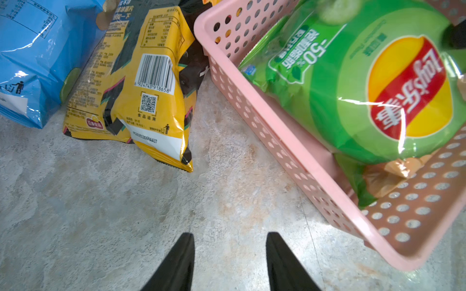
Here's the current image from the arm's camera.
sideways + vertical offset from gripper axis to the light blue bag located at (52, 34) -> Left by 0.178 m, up by 0.109 m
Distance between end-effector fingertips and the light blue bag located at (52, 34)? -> 0.247 m
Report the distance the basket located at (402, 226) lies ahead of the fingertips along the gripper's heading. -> 0.036 m
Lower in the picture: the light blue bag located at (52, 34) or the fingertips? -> The fingertips
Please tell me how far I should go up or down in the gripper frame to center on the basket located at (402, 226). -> Down by 0.034 m
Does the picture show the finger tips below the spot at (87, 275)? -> No
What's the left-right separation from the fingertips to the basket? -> Right by 0.151 m
